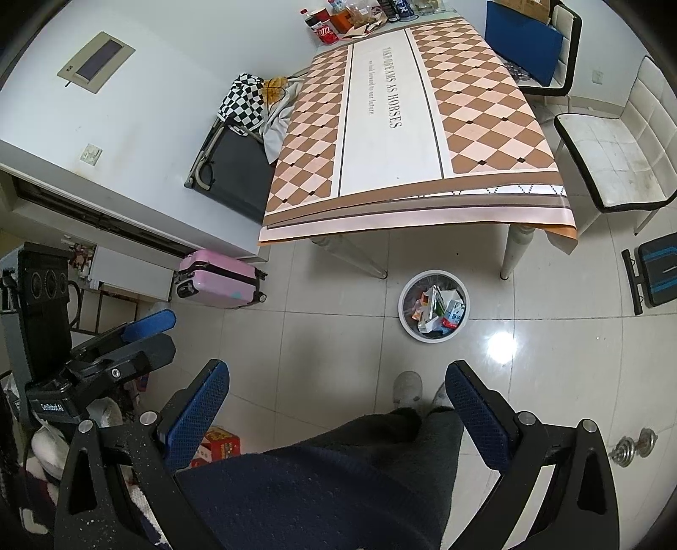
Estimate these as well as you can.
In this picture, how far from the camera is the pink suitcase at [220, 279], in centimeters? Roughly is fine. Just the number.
131
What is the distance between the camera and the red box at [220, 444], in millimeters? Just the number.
1333
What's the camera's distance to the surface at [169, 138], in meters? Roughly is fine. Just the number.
0.98
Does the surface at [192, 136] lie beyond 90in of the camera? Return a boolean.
False
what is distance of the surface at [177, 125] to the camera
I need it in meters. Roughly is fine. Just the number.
0.99
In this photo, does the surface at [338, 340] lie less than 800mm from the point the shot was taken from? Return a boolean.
False
